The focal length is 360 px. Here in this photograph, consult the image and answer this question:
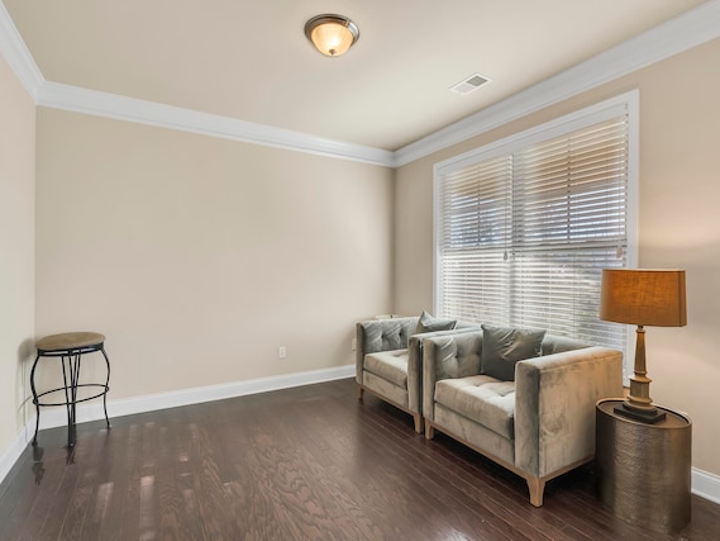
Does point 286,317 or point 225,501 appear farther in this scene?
point 286,317

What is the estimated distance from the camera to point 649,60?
2393 mm

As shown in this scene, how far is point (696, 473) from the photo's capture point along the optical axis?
2.18m

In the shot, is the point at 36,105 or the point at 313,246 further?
the point at 313,246

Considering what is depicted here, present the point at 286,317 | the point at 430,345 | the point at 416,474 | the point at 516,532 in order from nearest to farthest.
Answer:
the point at 516,532
the point at 416,474
the point at 430,345
the point at 286,317

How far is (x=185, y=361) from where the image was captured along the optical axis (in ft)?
11.8

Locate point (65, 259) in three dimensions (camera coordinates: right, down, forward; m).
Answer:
(-2.50, -0.10, 3.10)

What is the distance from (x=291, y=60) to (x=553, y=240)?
98.1 inches

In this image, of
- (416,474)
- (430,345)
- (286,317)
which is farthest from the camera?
(286,317)

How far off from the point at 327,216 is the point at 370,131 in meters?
1.08

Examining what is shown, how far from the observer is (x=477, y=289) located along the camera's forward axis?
3.76m

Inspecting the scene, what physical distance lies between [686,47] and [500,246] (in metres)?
1.84

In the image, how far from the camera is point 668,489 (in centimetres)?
185

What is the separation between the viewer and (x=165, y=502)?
210cm

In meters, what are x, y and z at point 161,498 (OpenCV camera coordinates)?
(-1.16, 1.33, 2.13)

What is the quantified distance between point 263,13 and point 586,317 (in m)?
3.03

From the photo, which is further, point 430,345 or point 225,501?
point 430,345

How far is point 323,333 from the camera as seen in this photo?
435 centimetres

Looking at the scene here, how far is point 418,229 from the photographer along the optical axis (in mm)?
4538

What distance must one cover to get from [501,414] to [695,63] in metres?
2.43

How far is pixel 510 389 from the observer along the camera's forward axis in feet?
8.56

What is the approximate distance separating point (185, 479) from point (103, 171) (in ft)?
8.75

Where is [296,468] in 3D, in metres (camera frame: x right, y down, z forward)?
(-0.43, 1.33, 2.46)
